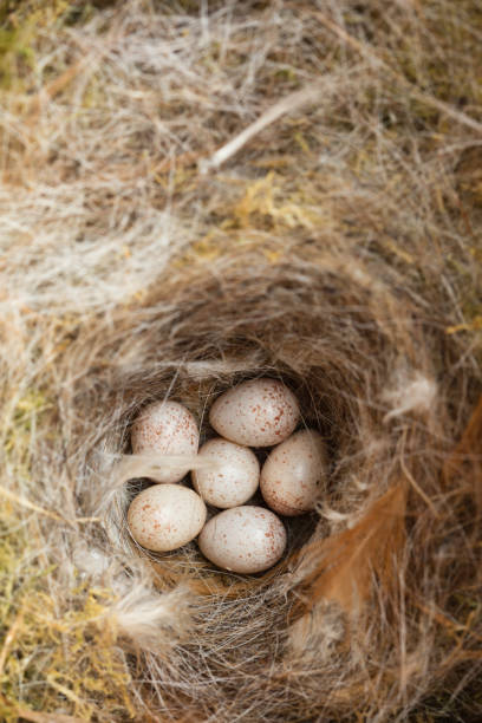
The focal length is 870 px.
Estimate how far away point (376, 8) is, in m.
0.13
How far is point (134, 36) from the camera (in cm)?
13.4
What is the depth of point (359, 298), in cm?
14.1
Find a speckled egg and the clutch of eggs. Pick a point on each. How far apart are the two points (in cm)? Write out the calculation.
Speckled egg: at (294, 474), depth: about 16.3 cm
Clutch of eggs: at (229, 475), depth: about 16.5 cm
Gap in the image plane: about 1.2 cm
Depth gap = 16.5 - 16.3 = 0.2 cm
Total distance = sqrt(gap in the image plane^2 + depth gap^2) = sqrt(1.2^2 + 0.2^2) = 1.2 cm
